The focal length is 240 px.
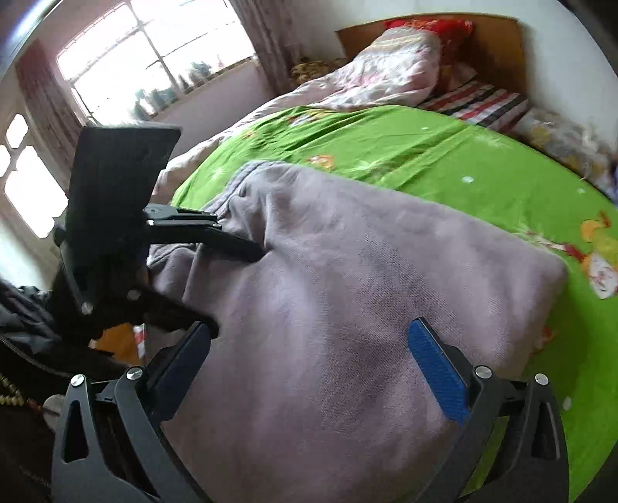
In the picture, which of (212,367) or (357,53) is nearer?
(212,367)

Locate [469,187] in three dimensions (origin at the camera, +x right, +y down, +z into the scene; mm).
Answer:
(178, -78, 216)

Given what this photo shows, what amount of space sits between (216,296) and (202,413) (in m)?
0.088

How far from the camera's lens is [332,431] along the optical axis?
9.3 cm

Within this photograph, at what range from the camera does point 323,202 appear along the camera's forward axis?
7.32 inches

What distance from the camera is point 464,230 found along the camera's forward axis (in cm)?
13.6

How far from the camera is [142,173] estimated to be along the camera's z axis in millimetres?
127

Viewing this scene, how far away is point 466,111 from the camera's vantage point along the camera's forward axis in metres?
0.689

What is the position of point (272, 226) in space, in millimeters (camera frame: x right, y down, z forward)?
(-30, -24, 186)

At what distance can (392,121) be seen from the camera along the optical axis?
1.219 ft

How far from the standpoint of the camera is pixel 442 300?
114 millimetres

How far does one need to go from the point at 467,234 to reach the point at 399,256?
0.171 feet

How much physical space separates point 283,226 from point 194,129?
2.060 m

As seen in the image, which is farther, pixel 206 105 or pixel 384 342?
pixel 206 105

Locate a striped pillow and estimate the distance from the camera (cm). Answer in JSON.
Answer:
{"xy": [475, 104], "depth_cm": 70.5}

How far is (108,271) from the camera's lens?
3.73 inches

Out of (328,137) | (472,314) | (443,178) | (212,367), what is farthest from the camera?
(328,137)

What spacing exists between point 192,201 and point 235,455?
1.537 ft
